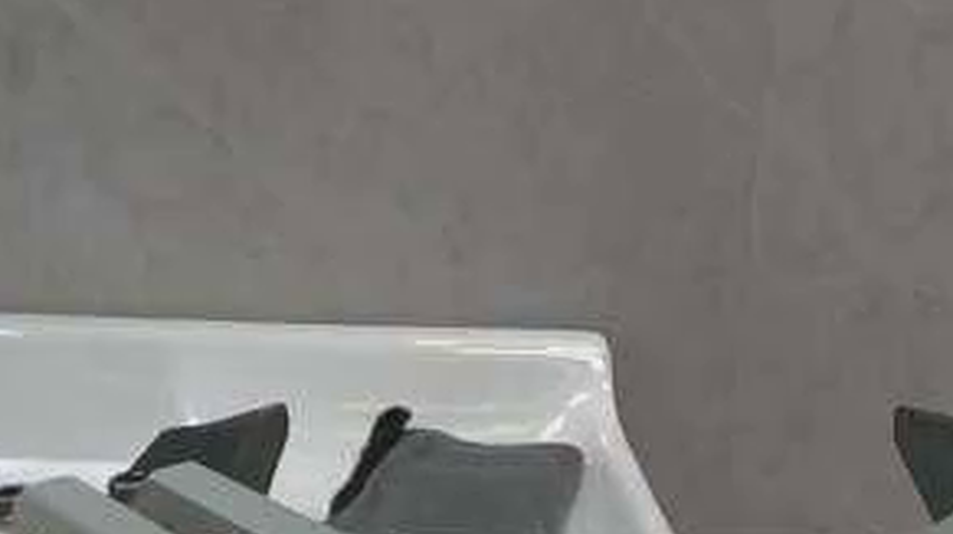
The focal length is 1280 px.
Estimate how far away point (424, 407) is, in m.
0.652
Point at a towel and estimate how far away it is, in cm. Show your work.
Pixel: (456, 483)
Edges: (355, 465), (567, 510)
Size in the image = √((567 - 355)² + (510 - 465)²) = 217 px
Actual size ≈ 9.7 cm
Depth = focal length × actual size / size in the image = 1280 × 9.7 / 217 = 57.2 cm
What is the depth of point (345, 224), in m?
0.671
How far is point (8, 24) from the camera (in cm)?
62.8
